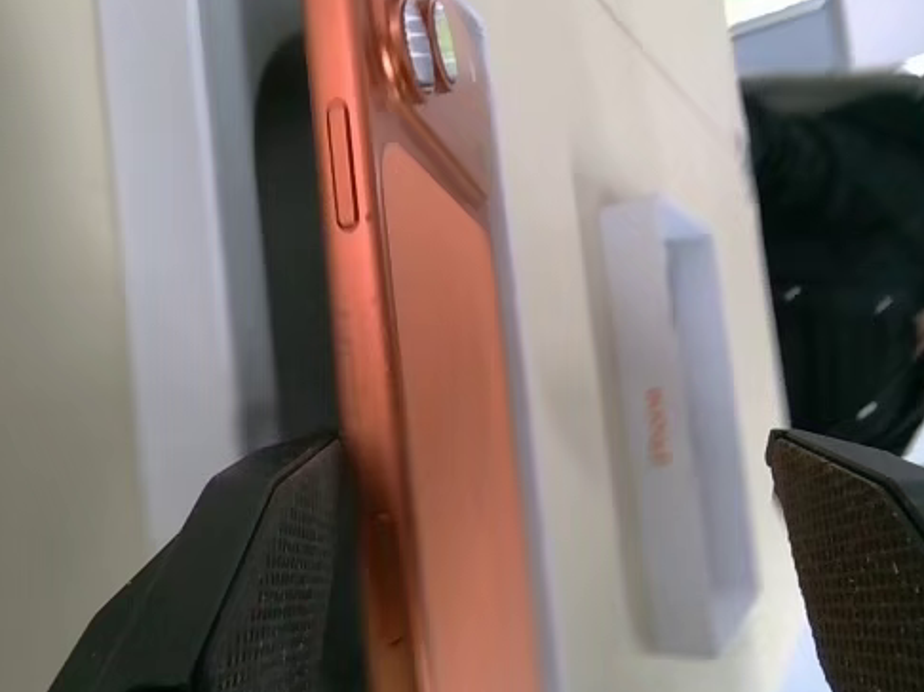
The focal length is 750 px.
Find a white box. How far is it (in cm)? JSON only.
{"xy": [691, 529], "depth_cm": 30.4}
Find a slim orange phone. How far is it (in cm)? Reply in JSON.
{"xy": [404, 134], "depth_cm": 11.5}
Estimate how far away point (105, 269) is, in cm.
10.3
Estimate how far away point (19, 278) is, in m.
0.093
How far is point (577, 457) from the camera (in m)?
0.264
